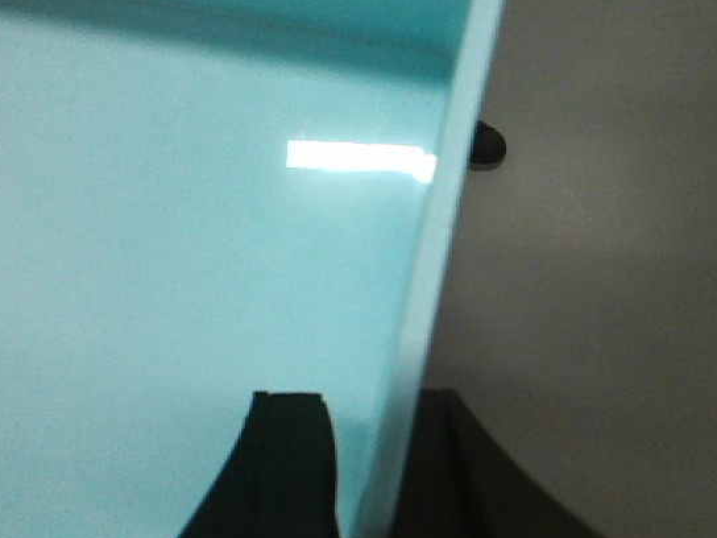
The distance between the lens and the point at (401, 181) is 203 millimetres.
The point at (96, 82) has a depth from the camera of 204 millimetres.
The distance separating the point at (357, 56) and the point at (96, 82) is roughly 83 millimetres.
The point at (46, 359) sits 199 millimetres from the camera.
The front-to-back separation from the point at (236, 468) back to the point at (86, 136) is 111 millimetres.
